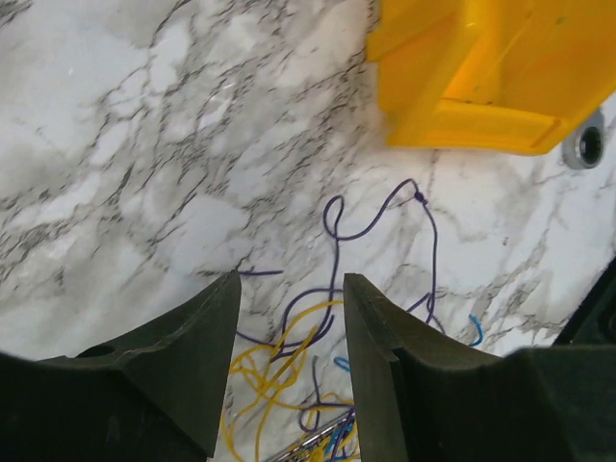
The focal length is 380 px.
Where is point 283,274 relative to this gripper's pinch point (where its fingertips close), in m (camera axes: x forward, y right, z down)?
(0.058, -0.009, 0.003)

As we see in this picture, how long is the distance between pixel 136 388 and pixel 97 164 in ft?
0.455

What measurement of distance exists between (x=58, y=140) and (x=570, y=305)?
37.5 cm

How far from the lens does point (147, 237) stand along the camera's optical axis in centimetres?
17.8

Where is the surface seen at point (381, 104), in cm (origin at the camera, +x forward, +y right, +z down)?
(21.9, 4.1, -7.6)

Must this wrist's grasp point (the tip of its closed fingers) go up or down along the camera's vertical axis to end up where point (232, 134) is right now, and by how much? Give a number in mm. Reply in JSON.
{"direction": "up", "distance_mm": 70}

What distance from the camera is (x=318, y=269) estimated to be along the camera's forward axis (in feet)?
0.706

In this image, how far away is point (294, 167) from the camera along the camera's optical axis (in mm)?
204

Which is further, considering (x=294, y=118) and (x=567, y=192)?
(x=567, y=192)

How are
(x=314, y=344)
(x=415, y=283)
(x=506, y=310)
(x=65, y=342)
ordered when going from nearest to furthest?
(x=65, y=342)
(x=314, y=344)
(x=415, y=283)
(x=506, y=310)

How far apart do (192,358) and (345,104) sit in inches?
6.66

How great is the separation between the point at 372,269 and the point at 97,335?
0.493ft

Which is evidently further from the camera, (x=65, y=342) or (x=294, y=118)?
(x=294, y=118)

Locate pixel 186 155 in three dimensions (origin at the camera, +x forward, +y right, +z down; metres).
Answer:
(0.181, -0.060, -0.039)

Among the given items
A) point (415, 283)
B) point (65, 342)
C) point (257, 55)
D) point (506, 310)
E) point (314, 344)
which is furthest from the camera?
point (506, 310)

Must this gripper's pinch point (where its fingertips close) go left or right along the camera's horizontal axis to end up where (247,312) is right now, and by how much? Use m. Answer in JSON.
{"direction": "left", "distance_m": 0.027}

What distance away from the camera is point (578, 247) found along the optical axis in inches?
12.29

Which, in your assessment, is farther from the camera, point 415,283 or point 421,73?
point 415,283

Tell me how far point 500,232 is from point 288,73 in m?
0.186

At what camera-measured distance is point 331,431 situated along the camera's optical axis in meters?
0.227

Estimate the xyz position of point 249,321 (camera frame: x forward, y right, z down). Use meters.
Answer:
(0.202, -0.033, 0.046)

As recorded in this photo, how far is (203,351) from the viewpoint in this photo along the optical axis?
0.313 feet

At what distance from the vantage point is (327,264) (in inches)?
8.57

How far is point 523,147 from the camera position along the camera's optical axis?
229 millimetres

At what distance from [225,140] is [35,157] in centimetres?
8.1

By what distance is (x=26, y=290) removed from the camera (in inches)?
6.30

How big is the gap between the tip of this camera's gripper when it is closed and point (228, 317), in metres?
0.035
